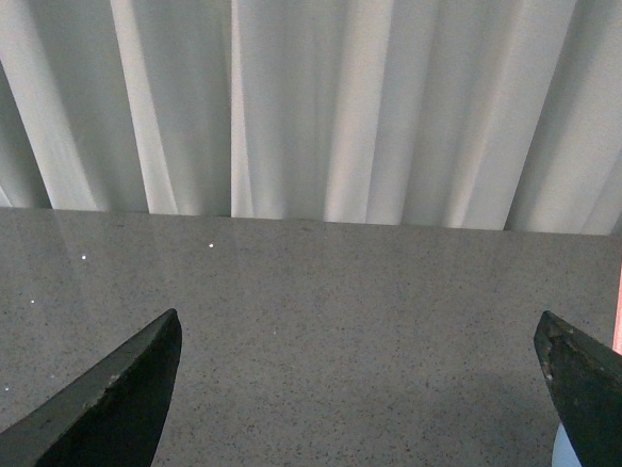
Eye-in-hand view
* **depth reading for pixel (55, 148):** 62.8 cm
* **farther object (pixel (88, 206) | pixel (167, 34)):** pixel (88, 206)
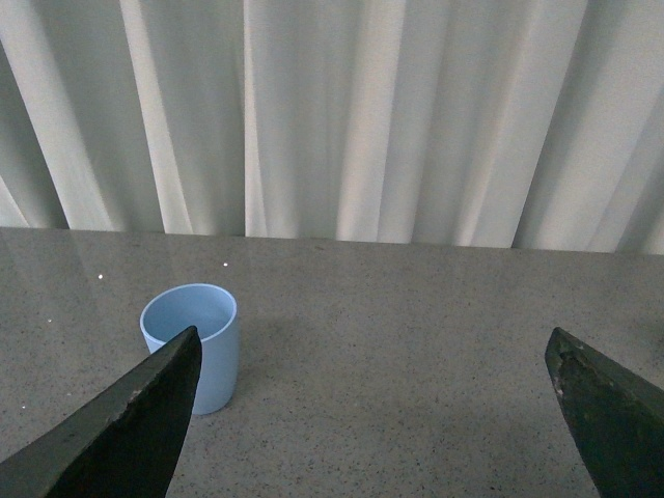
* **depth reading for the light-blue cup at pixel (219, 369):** 35.4 cm
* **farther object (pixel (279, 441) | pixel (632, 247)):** pixel (632, 247)
